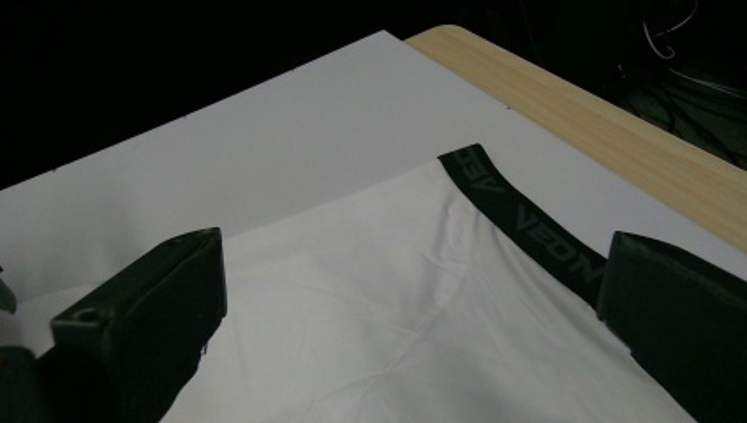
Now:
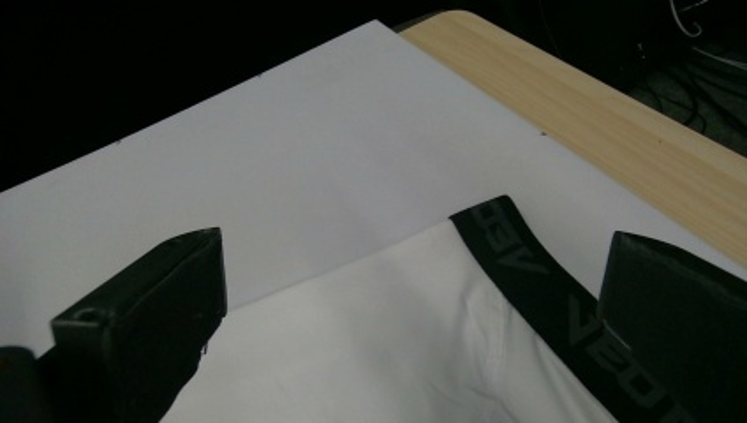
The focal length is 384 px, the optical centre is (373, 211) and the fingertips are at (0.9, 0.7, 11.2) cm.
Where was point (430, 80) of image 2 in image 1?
[426, 72]
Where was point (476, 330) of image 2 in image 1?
[455, 225]
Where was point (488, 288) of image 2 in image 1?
[464, 200]
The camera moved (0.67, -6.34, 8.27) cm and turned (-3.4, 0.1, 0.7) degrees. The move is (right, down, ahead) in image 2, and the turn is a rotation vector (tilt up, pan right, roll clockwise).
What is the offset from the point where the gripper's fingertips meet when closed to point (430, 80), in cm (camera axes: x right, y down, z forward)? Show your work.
In image 1: (426, 72)
Lens distortion: small
With the camera's turn undone = (426, 72) rotated by (3.4, -0.1, -0.7) degrees = (425, 45)
Parallax in y = 45 − 80 = -35 px
Pixels from centre = 45 − 211 = -166 px
Depth = (focal length × move down − pixels from centre × move ahead) ÷ parallax = (384 × (-6.34) − (-166) × 8.27) ÷ (-35) = (-2434.56 − (-1372.82)) ÷ (-35) = -1061.74 ÷ (-35) = 30.3 cm
Right of the camera = (x − centre x) × depth ÷ focal length = (430 − 373) × 30.3 ÷ 384 = 4.5 cm
Down from the camera = (y − centre y) × depth ÷ focal length = (80 − 211) × 30.3 ÷ 384 = -10.3 cm
Offset = (right, down, depth) − fingertips = (4.5, -10.3, 30.3) − (0.9, 0.7, 11.2) = (3.6, -11.0, 19.1) cm
Between the fingers? no
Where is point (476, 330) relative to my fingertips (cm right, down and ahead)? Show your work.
In image 1: (455, 225)
Lens distortion: small
With the camera's turn undone = (455, 225) rotated by (3.4, -0.1, -0.7) degrees = (454, 201)
Parallax in y = 201 − 330 = -129 px
Pixels from centre = 201 − 211 = -10 px
Depth = (focal length × move down − pixels from centre × move ahead) ÷ parallax = (384 × (-6.34) − (-10) × 8.27) ÷ (-129) = (-2434.56 − (-82.7)) ÷ (-129) = -2351.86 ÷ (-129) = 18.2 cm
Right of the camera = (x − centre x) × depth ÷ focal length = (476 − 373) × 18.2 ÷ 384 = 4.9 cm
Down from the camera = (y − centre y) × depth ÷ focal length = (330 − 211) × 18.2 ÷ 384 = 5.6 cm
Offset = (right, down, depth) − fingertips = (4.9, 5.6, 18.2) − (0.9, 0.7, 11.2) = (4.0, 4.9, 7.0) cm
Between the fingers? no
